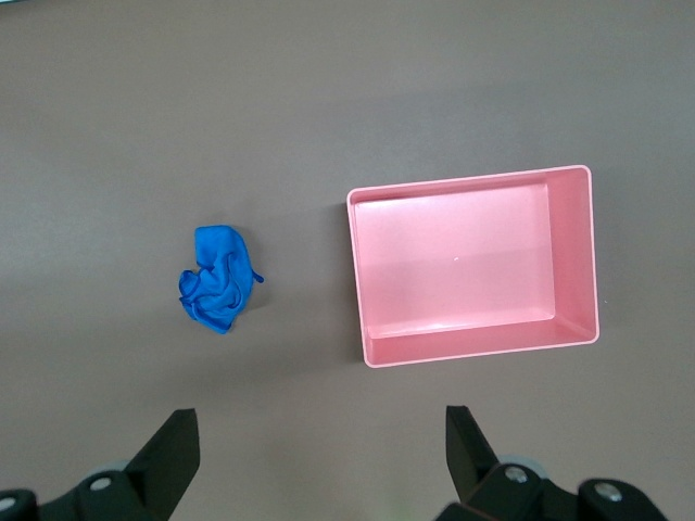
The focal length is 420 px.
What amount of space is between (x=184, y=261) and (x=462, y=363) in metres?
0.465

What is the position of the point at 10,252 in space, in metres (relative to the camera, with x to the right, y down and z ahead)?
(-0.529, -0.015, 0.648)

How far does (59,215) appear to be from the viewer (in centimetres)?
64.2

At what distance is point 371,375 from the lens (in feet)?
2.192

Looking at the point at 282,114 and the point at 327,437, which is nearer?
the point at 282,114

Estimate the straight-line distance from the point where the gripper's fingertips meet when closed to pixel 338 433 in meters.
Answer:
0.559

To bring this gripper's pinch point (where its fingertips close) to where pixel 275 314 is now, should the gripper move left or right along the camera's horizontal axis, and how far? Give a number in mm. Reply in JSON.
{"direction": "left", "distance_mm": 107}

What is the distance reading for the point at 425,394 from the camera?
671 millimetres

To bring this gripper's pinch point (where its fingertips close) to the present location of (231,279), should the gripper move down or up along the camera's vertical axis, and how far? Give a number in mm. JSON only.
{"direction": "up", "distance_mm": 34}

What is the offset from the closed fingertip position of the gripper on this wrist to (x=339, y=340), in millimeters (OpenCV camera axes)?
(-6, 63, 499)

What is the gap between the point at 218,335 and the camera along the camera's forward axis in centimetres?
66.4

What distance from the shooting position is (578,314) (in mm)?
601

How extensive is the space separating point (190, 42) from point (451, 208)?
0.459 m

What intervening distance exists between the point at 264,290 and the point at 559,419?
51.9 cm

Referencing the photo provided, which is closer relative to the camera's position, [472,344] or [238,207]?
[472,344]

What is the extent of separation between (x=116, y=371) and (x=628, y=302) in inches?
32.26

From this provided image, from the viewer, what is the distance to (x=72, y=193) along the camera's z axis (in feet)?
2.095

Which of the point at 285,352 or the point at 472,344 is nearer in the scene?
the point at 472,344

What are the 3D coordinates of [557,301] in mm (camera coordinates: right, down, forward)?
(322, 60, 648)

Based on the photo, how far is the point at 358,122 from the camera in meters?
0.626

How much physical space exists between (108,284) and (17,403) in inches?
9.82

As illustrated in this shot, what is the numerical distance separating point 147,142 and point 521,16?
1.925 ft

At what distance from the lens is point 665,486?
0.687 meters

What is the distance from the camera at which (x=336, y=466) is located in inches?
26.95

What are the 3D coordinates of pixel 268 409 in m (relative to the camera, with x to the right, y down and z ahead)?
(-0.131, 0.238, 0.675)
